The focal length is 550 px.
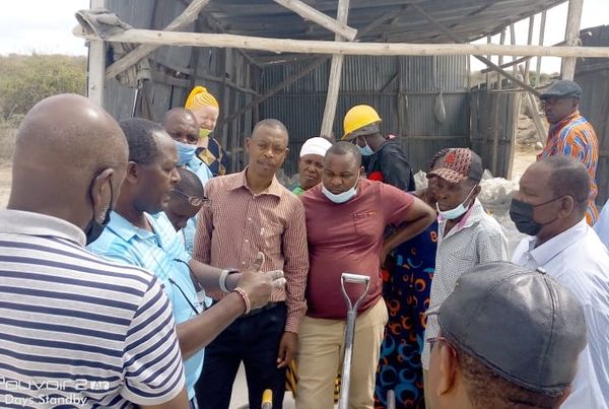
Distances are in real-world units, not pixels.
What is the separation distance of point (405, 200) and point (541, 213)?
944 millimetres

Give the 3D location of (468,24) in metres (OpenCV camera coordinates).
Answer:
(3.27, -3.58, 10.94)

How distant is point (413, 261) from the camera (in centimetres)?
322

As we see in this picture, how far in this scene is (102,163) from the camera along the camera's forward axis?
1.20 meters

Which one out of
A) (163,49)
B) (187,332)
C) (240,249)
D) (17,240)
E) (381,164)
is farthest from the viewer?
(163,49)

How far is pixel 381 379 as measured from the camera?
11.0 feet

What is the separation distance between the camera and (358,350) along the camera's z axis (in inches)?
116

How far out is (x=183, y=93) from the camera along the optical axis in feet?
24.2

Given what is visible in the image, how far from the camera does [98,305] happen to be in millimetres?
1108

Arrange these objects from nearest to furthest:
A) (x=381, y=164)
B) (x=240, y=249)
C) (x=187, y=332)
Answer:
(x=187, y=332) → (x=240, y=249) → (x=381, y=164)

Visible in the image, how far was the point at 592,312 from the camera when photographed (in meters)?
1.84

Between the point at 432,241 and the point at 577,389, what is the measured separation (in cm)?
140

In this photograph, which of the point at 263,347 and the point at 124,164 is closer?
the point at 124,164

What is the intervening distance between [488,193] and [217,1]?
18.4 feet

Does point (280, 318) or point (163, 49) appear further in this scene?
point (163, 49)

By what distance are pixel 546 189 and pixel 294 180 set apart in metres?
9.71

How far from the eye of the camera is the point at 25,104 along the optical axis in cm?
2192

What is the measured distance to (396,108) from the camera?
1383 cm

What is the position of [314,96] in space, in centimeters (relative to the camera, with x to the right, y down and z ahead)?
(24, -270, 1380)

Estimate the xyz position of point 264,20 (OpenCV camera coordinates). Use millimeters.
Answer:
(-602, -2761, 8250)

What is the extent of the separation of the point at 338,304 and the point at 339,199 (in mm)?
555

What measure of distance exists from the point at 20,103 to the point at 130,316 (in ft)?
78.4

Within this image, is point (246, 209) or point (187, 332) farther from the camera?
point (246, 209)
